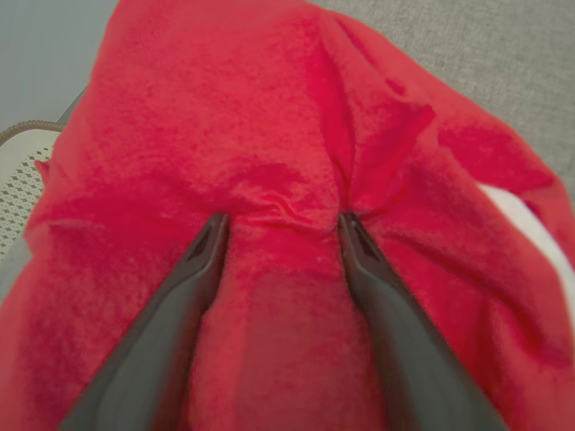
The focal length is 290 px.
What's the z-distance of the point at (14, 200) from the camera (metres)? It's roughly 0.426 m from the lens.
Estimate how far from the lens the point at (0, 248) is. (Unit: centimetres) Depth: 41.2 cm.
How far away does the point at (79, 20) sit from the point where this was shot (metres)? Around 0.437 m.
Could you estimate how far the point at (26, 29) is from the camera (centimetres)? 37.7 cm.
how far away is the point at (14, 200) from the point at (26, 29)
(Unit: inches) I'd say 10.1 in.
